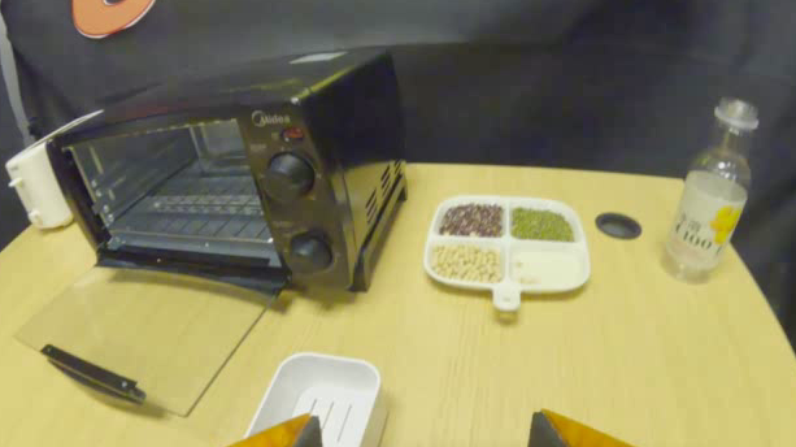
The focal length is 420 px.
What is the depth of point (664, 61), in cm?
51.1
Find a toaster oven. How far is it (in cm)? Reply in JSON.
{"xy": [229, 178], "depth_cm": 49.3}
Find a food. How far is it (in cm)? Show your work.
Location: (465, 263)
Opposite edges: (431, 259), (502, 266)
Apparent size = sqrt((502 - 431)**2 + (266 - 259)**2) = 71 px
Actual size ~ 6.7 cm
Depth = focal length * actual size / apparent size = 420 * 6.7 / 71 = 39.6 cm
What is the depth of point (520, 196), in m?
0.476
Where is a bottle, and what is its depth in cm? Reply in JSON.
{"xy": [720, 172], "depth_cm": 28.6}
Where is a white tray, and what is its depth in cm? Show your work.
Location: (547, 267)
Opposite edges: (425, 248), (588, 258)
Apparent size = sqrt((588 - 425)**2 + (258 - 248)**2) = 163 px
Actual size ~ 16.1 cm
Depth = focal length * actual size / apparent size = 420 * 16.1 / 163 = 41.5 cm
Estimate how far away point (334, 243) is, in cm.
31.9
